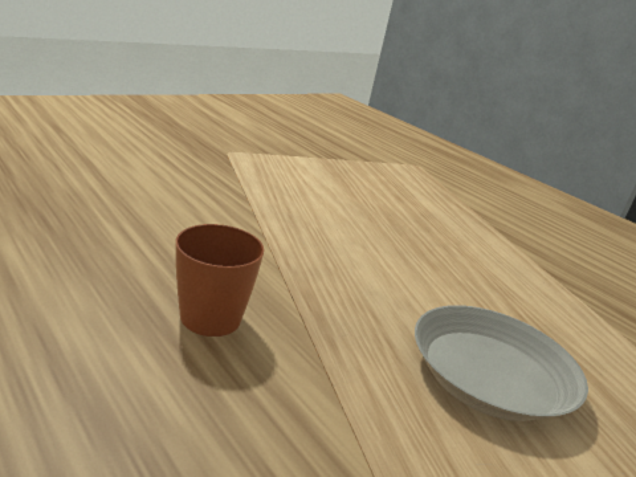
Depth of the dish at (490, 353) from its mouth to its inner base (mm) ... 13mm
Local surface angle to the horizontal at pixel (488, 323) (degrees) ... 52°
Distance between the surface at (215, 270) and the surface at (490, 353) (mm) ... 176mm
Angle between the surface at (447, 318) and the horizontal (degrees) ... 52°
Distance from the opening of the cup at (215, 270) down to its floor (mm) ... 43mm
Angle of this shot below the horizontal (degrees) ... 26°
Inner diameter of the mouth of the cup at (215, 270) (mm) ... 47mm
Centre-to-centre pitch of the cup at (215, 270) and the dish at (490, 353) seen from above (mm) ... 165mm
